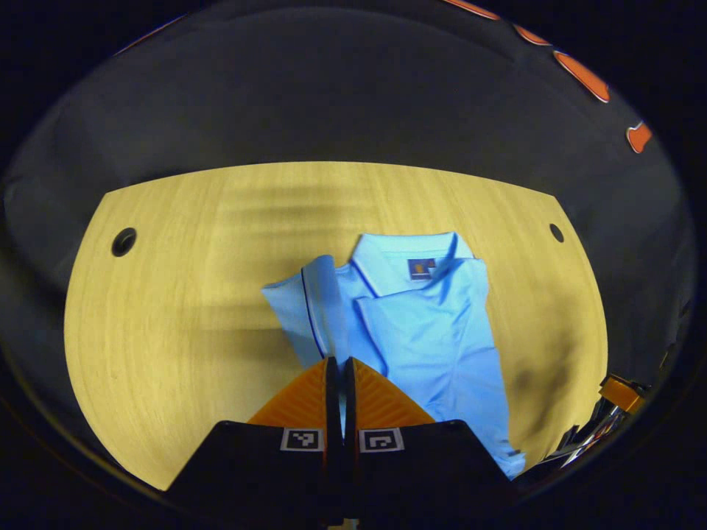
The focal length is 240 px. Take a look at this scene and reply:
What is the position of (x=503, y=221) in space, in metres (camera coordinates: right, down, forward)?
(0.289, -0.095, 0.381)

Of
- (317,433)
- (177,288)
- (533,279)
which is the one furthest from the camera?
(533,279)

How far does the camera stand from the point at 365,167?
381 mm

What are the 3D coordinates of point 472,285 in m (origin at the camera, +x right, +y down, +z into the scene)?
(0.158, 0.030, 0.283)

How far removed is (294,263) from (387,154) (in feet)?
0.885

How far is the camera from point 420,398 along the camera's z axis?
0.212 meters

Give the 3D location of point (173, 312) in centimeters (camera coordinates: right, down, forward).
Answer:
(-22.4, 6.6, 22.5)

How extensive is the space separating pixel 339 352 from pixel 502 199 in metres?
0.481

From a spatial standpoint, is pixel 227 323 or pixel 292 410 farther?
pixel 227 323

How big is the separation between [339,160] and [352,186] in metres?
0.070

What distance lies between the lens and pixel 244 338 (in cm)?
22.8

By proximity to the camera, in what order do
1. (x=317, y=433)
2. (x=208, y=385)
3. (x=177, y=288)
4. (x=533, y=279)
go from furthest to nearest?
(x=533, y=279) → (x=177, y=288) → (x=208, y=385) → (x=317, y=433)

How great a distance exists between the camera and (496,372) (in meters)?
0.243

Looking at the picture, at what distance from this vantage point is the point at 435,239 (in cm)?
32.1

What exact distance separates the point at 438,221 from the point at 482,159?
0.218 m

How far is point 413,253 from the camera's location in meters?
0.306

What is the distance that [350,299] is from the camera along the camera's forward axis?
0.261m

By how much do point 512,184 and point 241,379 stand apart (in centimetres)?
68.6

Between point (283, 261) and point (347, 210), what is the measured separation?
4.97 inches

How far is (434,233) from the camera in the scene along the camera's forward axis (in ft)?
1.106

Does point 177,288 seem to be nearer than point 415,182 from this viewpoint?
Yes

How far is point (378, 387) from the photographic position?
0.105m

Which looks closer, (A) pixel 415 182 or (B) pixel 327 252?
(B) pixel 327 252
